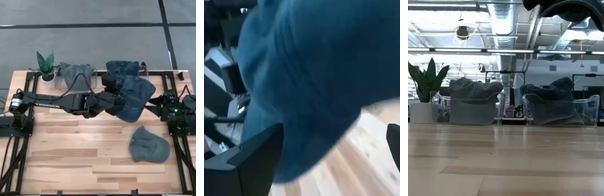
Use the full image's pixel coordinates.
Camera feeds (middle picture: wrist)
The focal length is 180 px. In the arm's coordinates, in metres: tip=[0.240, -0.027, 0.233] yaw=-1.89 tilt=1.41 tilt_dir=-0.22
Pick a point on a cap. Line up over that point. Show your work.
Cap: pixel (345, 70)
Where the gripper would land: (335, 129)
Gap right in the picture: about 0.023 m
Gap up in the picture: about -0.001 m
Picture right, in the arm's axes = (cos(yaw), sin(yaw)) = (cos(-1.89), sin(-1.89)) = (-0.314, -0.949)
Picture up, in the arm's axes = (-sin(yaw), cos(yaw)) = (0.949, -0.314)
Move = gap right * picture right + gap up * picture up = 0.023 * (-0.314, -0.949) + (-0.001) * (0.949, -0.314) = (-0.008, -0.022) m
New position = tip + move = (0.240, -0.027) + (-0.008, -0.022) = (0.232, -0.049) m
Distance to move = sqrt((-0.008)^2 + (-0.022)^2) = 0.023 m
Already lined up (within 0.02 m)? 0.023 >= 0.02, so no
